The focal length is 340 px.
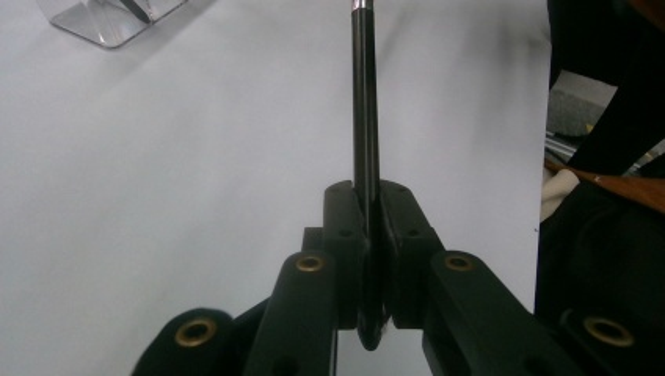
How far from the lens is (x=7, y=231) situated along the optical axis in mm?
165

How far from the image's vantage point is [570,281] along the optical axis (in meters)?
0.263

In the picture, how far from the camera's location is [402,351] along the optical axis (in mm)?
165

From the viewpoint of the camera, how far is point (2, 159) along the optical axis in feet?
0.605

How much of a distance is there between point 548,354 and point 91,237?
195 mm

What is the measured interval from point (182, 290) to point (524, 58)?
35.8cm

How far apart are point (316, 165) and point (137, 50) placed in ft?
0.526

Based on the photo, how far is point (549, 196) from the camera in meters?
0.314

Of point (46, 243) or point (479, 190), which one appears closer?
point (46, 243)

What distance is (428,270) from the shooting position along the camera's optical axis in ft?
0.237

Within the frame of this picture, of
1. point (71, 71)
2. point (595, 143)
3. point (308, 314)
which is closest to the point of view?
point (308, 314)

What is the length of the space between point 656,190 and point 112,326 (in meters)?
0.414

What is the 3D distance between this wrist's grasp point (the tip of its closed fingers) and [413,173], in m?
0.124

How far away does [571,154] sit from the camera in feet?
3.966

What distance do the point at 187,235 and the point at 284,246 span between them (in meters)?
0.051

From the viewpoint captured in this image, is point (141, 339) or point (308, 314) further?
point (141, 339)

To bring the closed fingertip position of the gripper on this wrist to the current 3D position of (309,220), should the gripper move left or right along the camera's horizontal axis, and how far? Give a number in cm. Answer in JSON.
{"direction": "left", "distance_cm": 2.3}

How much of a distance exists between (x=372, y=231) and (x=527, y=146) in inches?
8.79

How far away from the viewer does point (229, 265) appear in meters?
0.174

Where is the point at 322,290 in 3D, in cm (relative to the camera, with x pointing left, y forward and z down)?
(0.2, 6.3, 1.9)

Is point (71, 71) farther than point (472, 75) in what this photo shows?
No

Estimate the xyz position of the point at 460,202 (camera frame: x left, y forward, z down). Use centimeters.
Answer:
(-8.3, 22.1, 0.9)

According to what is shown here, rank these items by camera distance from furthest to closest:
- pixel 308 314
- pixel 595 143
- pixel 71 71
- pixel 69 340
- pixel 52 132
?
pixel 595 143 > pixel 71 71 > pixel 52 132 > pixel 69 340 > pixel 308 314

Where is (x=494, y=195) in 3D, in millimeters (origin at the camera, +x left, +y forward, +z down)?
(-110, 229, 4)

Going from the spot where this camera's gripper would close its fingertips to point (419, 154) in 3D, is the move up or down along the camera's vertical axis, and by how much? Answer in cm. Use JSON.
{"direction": "up", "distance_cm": 3.2}

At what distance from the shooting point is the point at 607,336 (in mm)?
55

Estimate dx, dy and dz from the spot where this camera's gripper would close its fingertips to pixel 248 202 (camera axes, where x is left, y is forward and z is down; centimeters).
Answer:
(5.8, 8.2, 0.1)
